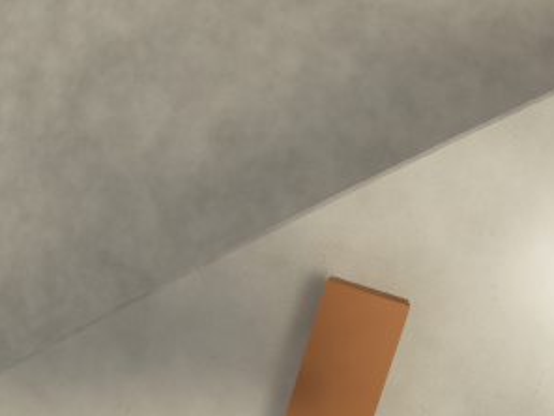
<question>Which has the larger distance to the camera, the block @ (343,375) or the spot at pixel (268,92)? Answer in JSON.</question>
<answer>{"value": "spot at pixel (268,92)"}</answer>
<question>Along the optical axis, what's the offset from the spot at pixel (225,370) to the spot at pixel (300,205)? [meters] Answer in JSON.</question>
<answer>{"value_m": 0.654}</answer>
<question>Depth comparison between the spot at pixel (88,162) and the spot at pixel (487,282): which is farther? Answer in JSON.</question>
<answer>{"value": "spot at pixel (88,162)"}</answer>
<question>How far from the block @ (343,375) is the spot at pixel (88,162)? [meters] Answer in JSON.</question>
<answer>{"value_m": 0.828}</answer>
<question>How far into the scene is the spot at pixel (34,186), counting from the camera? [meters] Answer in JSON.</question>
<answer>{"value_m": 0.964}</answer>
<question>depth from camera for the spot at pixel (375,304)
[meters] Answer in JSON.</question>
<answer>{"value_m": 0.201}</answer>
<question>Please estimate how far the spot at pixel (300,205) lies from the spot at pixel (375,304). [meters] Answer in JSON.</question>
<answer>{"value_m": 0.684}</answer>
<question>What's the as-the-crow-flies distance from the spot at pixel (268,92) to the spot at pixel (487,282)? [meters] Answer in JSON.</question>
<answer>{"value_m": 0.721}</answer>
